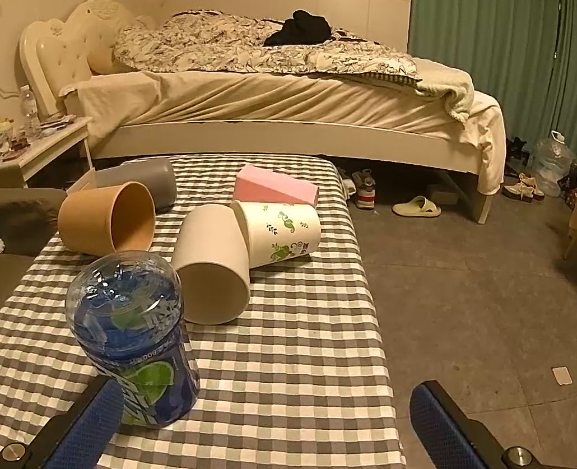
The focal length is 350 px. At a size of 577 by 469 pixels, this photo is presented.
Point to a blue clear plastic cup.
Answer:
(134, 328)

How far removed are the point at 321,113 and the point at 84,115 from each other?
993mm

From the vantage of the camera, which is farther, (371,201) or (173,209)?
(371,201)

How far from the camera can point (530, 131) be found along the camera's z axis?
8.774ft

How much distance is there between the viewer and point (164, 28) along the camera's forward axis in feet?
5.352

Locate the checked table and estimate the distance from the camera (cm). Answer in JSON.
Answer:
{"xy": [297, 381], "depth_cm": 24.3}

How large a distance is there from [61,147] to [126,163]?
0.890m

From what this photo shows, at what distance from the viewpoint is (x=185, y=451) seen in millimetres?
189

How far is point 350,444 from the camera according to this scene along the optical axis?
20.0 cm

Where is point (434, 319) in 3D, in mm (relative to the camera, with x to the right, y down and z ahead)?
(457, 252, 982)

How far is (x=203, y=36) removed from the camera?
1.611m

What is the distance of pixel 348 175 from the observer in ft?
5.162

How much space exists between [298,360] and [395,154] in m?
1.247

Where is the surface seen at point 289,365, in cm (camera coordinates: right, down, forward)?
(0.2, 10.2, 25.5)

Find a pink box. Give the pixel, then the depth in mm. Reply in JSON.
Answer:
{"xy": [273, 186], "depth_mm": 398}

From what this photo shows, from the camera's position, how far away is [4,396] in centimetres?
19.4

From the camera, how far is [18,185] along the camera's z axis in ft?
2.769

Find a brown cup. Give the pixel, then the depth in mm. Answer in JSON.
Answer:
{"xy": [94, 223], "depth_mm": 305}

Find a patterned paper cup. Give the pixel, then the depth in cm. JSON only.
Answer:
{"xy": [281, 233], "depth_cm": 32.6}

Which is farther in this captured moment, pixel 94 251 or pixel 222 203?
pixel 222 203

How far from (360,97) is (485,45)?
2130 mm

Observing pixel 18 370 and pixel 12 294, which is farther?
pixel 12 294

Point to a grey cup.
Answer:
[139, 179]
